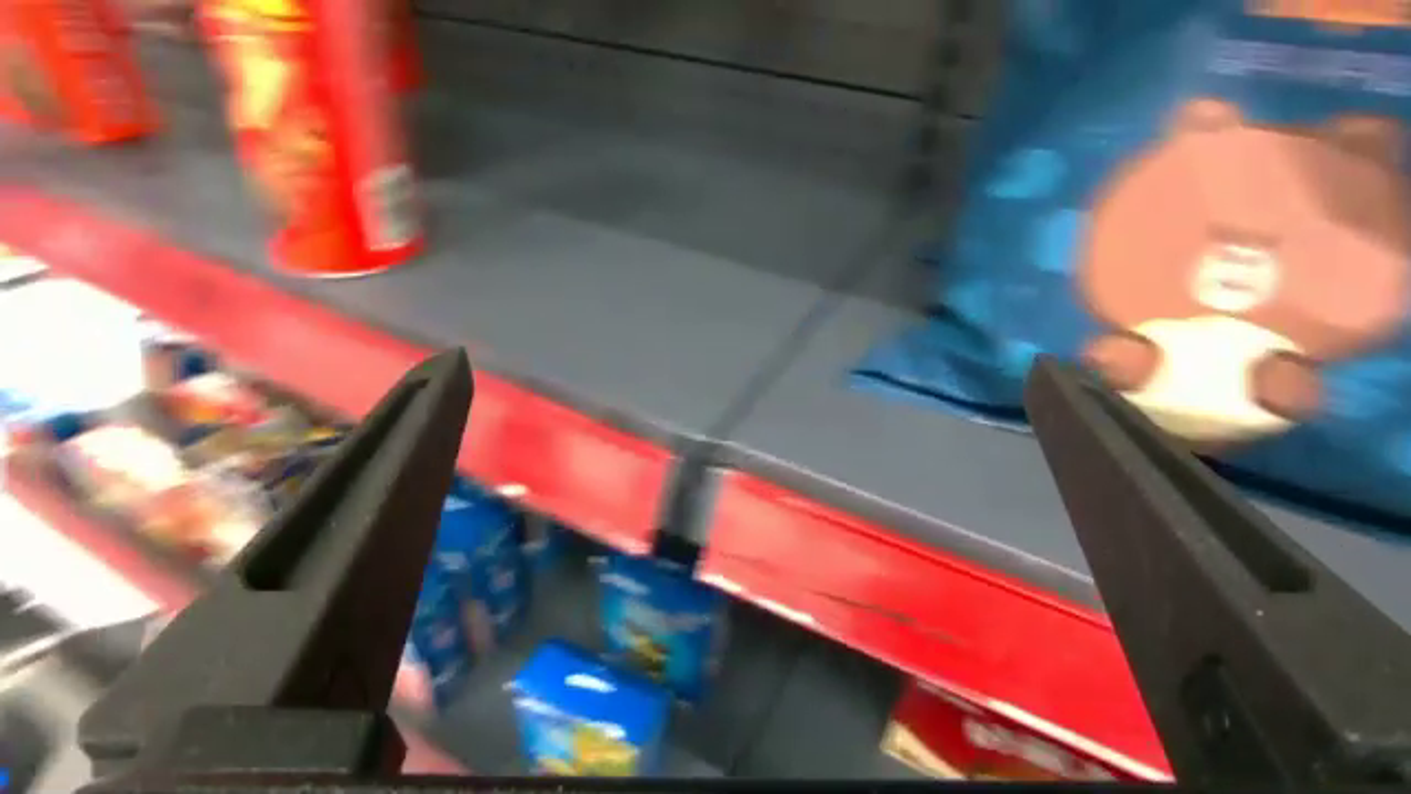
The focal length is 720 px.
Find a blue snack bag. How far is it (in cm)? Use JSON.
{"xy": [589, 709], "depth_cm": 49.5}
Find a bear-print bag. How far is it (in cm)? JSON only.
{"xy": [1173, 250], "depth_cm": 24.3}
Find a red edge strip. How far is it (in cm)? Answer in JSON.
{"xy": [982, 636], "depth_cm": 23.1}
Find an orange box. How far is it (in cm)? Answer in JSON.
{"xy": [300, 51], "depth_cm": 28.7}
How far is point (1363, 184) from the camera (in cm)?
22.4
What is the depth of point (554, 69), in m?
0.548
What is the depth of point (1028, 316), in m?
0.264
